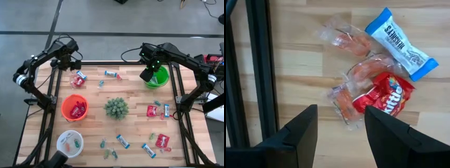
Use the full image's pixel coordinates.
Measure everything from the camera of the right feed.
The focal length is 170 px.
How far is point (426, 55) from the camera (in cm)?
19.7
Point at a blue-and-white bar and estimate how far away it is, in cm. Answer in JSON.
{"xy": [401, 44], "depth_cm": 19.4}
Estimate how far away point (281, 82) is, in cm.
24.1
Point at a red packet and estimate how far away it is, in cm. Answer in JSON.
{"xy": [383, 95], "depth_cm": 20.3}
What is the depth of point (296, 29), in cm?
21.5
